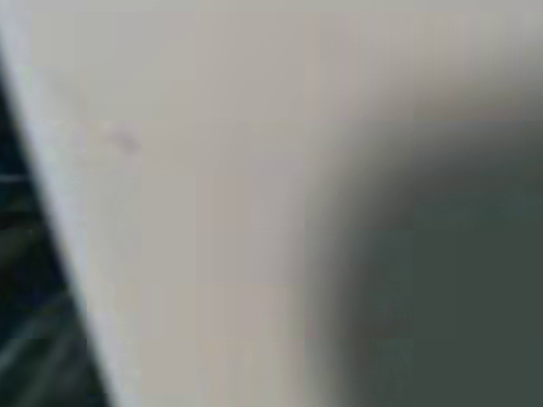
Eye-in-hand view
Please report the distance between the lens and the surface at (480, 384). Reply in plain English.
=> The surface at (480, 384) sits 69 millimetres from the camera.
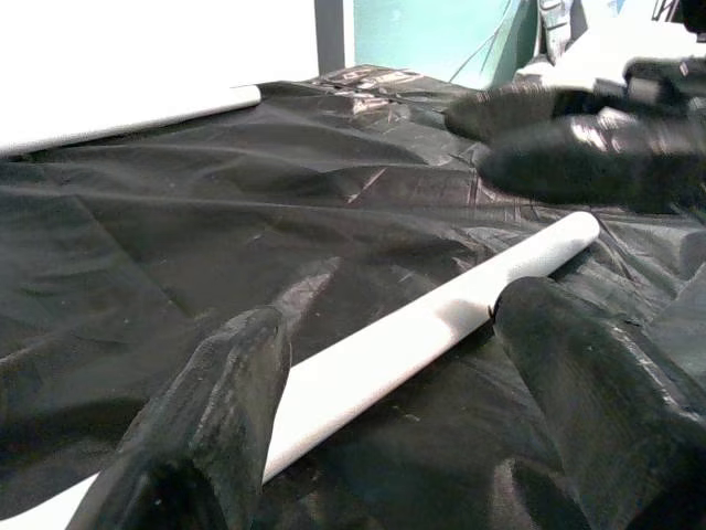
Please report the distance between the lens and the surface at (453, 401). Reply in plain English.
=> The surface at (453, 401) sits 209 millimetres from the camera.
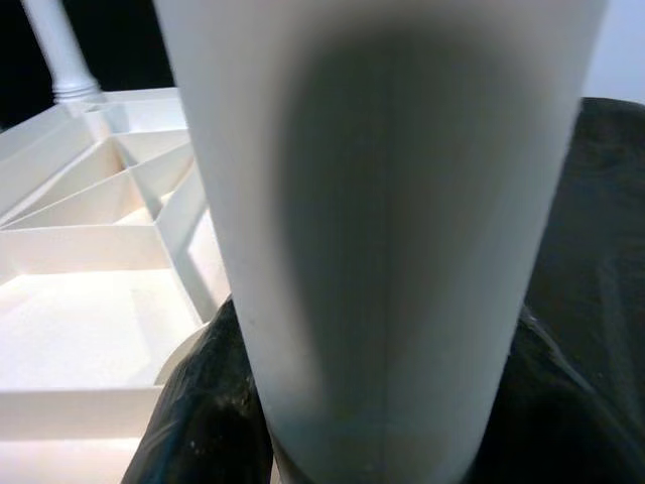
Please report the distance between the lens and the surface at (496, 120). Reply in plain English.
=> The surface at (496, 120) sits 46 millimetres from the camera.
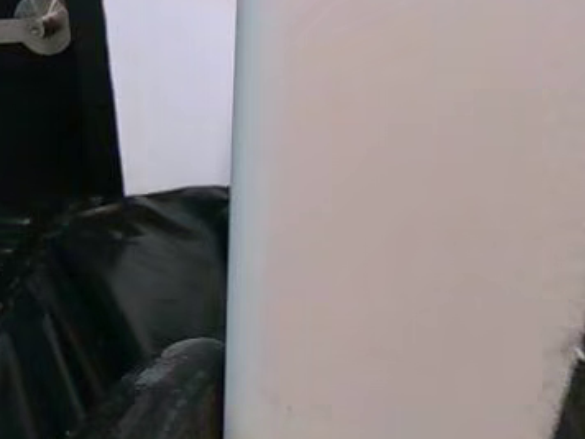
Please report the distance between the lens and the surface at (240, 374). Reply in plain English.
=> The surface at (240, 374) sits 76 millimetres from the camera.
